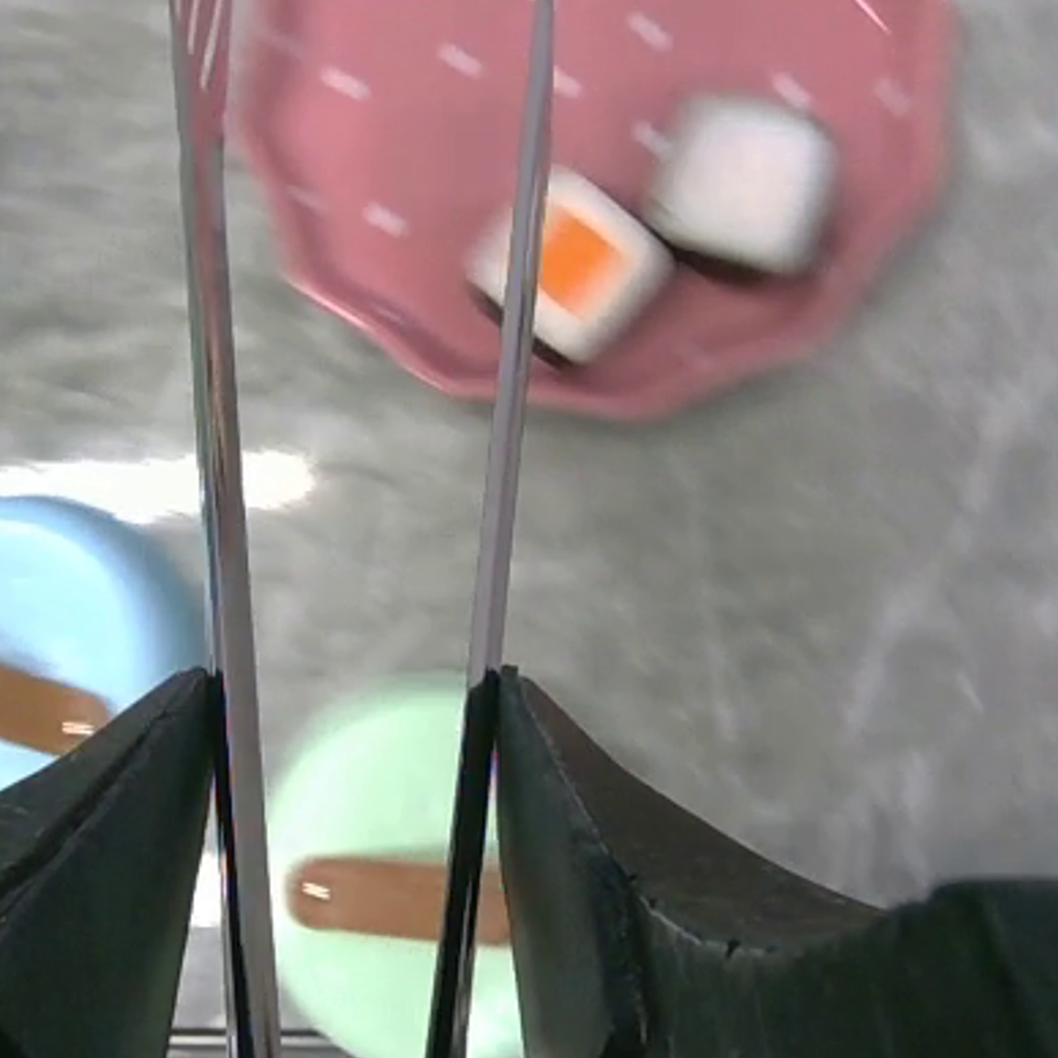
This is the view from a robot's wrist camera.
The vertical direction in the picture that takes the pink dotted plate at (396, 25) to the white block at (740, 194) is down.
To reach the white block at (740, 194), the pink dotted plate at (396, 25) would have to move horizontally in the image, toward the right.
